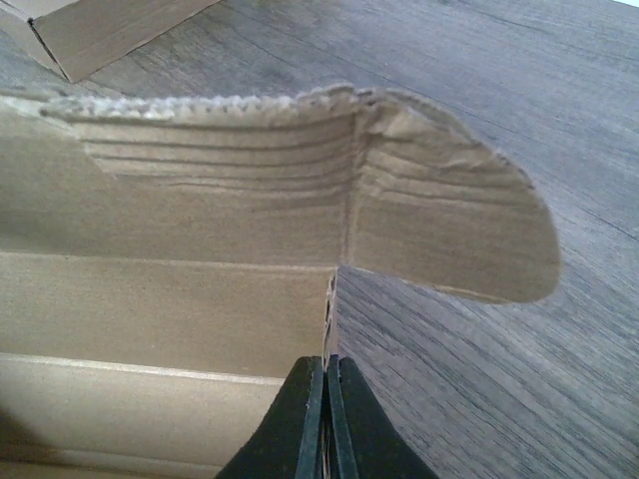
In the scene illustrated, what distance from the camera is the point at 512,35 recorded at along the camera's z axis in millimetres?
341

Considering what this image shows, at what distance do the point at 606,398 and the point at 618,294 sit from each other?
0.058m

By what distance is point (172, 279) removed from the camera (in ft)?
0.351

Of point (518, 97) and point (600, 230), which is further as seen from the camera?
point (518, 97)

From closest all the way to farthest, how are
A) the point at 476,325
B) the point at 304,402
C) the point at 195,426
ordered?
the point at 304,402 < the point at 195,426 < the point at 476,325

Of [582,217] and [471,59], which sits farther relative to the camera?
[471,59]

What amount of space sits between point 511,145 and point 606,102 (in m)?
0.091

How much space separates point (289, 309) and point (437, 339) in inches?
4.53

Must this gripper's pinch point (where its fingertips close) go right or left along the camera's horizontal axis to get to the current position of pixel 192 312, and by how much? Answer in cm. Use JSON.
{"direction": "left", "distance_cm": 4.1}

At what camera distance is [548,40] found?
334 millimetres

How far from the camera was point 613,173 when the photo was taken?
0.250 m

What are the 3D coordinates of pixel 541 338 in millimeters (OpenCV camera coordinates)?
(113, 50, 194)

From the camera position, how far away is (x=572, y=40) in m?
0.332

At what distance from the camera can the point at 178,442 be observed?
16.5cm

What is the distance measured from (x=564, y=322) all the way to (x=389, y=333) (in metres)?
0.090

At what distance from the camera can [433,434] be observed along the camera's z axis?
0.174 m

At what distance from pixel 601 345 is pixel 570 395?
0.107 feet

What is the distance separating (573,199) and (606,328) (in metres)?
0.085

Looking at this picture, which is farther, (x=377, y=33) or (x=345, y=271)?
(x=377, y=33)

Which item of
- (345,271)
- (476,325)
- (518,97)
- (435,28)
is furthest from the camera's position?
(435,28)

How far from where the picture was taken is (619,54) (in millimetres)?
318

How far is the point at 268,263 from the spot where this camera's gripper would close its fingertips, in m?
0.032

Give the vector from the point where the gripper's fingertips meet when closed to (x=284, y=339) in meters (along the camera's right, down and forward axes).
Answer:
(-0.012, -0.002, 0.030)

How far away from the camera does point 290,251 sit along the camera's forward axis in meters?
0.087

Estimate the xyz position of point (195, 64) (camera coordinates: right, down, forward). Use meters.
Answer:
(-0.107, -0.153, 0.339)

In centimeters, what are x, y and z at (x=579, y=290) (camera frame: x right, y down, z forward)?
(14.1, 2.8, 20.7)

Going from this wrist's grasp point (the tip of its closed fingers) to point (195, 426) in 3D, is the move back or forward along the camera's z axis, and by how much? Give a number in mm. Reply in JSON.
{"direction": "forward", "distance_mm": 70}
